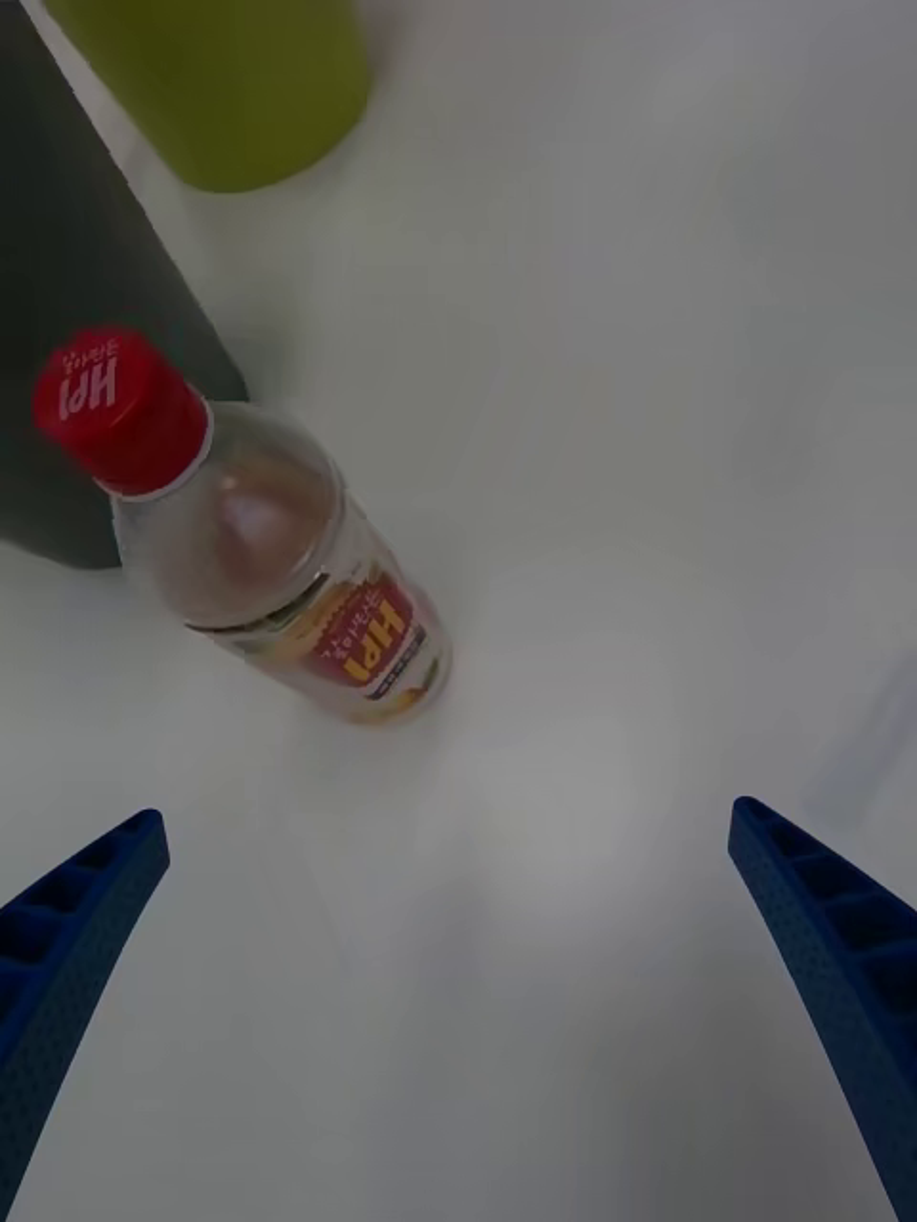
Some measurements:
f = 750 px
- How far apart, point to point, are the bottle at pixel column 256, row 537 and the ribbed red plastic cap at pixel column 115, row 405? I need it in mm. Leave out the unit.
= 50
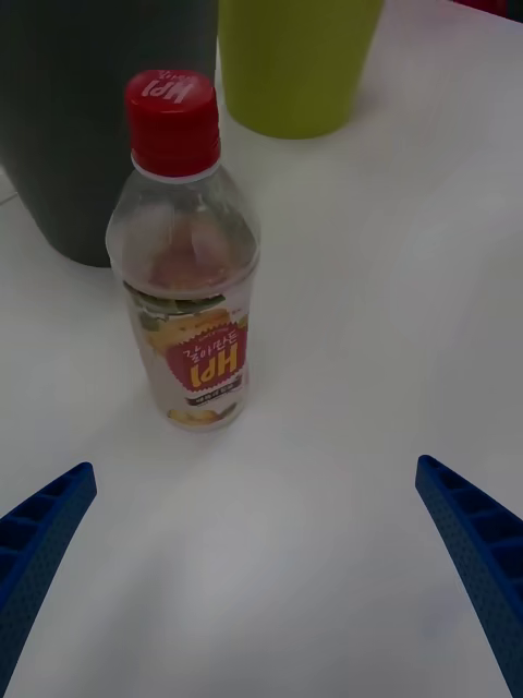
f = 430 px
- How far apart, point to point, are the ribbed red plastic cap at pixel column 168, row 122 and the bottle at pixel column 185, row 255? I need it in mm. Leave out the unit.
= 48
